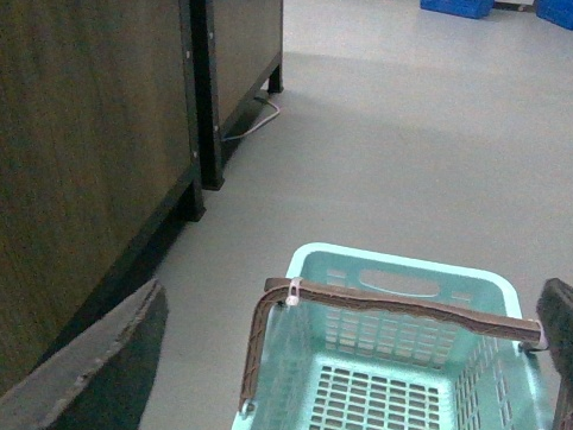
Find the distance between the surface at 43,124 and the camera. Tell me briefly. Somewhere near 48.3 cm.
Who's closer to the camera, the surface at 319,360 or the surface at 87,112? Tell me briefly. The surface at 87,112.
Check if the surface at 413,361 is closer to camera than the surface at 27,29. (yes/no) No.
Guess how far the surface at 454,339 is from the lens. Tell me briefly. Estimated at 66.4 cm.
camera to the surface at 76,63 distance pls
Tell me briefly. About 52.1 cm from the camera.
